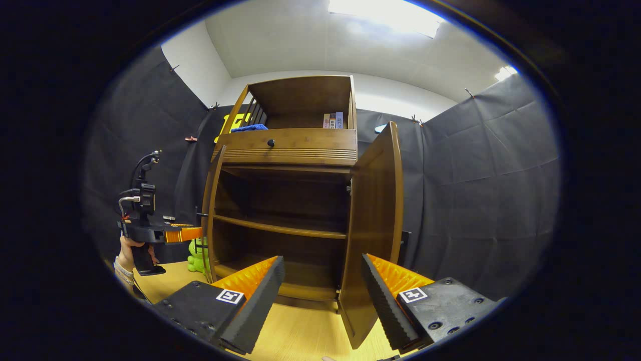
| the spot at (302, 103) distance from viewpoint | 91 cm |
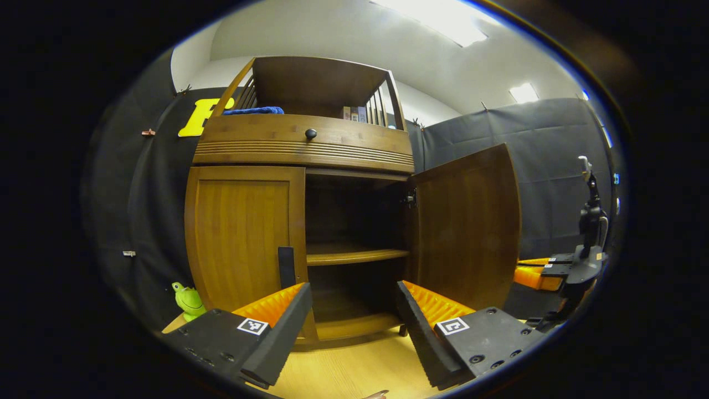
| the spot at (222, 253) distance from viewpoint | 28 cm |
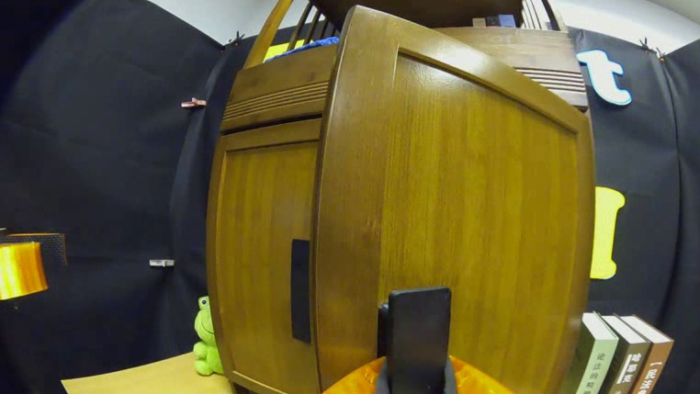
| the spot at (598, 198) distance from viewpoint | 65 cm |
